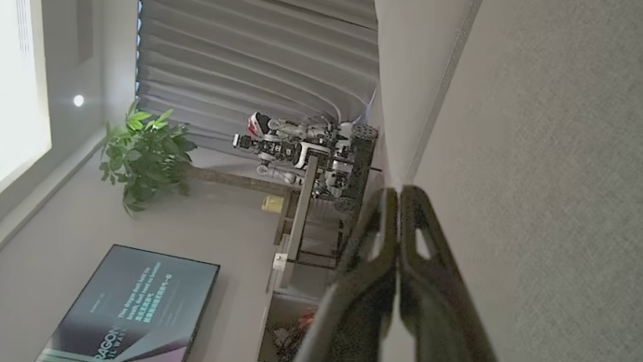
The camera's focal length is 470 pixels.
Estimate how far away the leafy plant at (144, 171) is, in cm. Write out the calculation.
Actual size: about 73.4 cm
Edges: (138, 210), (153, 117)
Size in the image = sqrt((153 - 138)^2 + (210 - 117)^2) = 94 px
Distance = focal length * actual size / size in the image = 470 * 73.4 / 94 = 367.0 cm
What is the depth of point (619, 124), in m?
0.216
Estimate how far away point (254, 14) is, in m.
4.032
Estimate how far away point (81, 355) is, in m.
2.405
